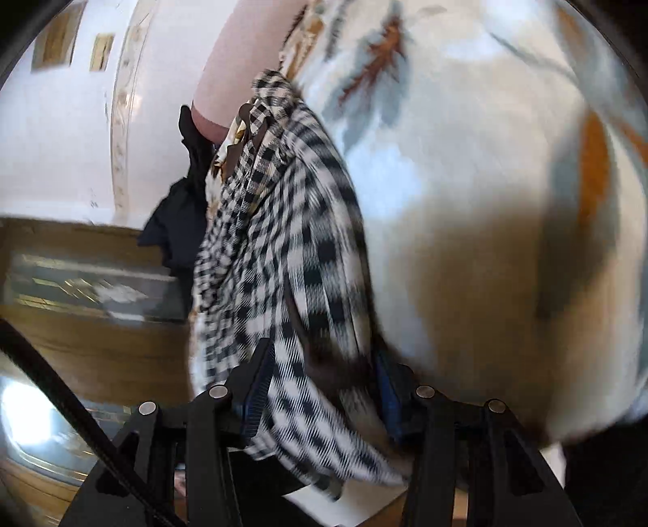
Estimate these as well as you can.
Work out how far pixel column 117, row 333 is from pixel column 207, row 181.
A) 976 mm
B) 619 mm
A) 976 mm

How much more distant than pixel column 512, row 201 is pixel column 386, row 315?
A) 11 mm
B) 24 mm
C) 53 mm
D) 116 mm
C) 53 mm

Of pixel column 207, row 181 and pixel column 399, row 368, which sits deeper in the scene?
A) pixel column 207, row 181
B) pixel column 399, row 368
A) pixel column 207, row 181

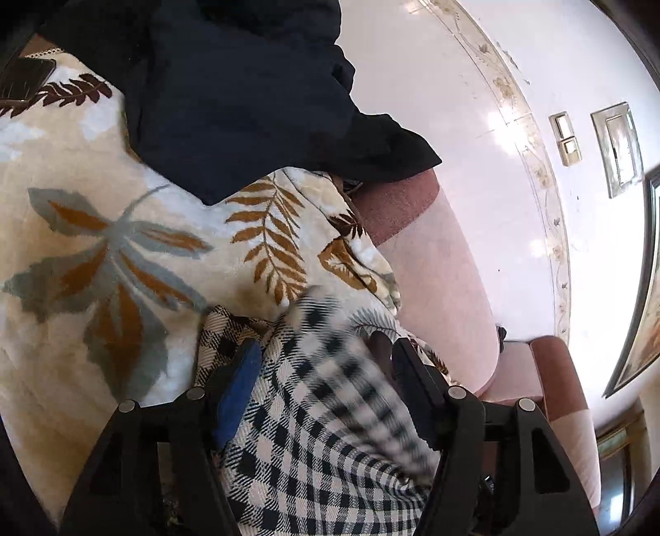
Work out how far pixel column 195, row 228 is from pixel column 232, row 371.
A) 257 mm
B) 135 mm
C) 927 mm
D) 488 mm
B) 135 mm

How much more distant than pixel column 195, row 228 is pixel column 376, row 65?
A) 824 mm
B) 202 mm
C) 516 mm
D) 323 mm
D) 323 mm

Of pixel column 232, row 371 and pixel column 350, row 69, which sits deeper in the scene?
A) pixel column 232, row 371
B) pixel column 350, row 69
B) pixel column 350, row 69

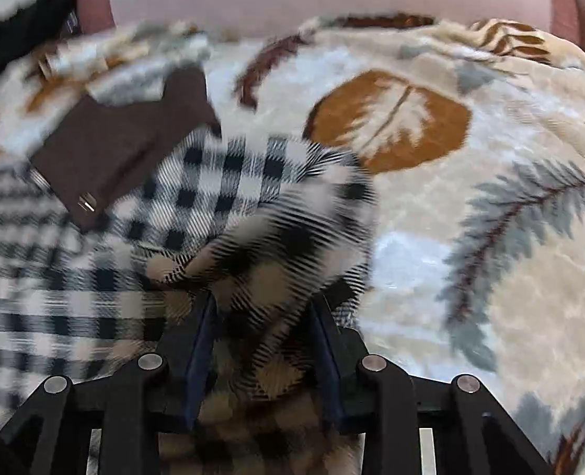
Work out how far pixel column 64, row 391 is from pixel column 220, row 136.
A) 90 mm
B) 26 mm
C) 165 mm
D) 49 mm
C) 165 mm

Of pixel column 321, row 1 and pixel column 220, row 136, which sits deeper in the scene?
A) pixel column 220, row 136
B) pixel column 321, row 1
B) pixel column 321, row 1

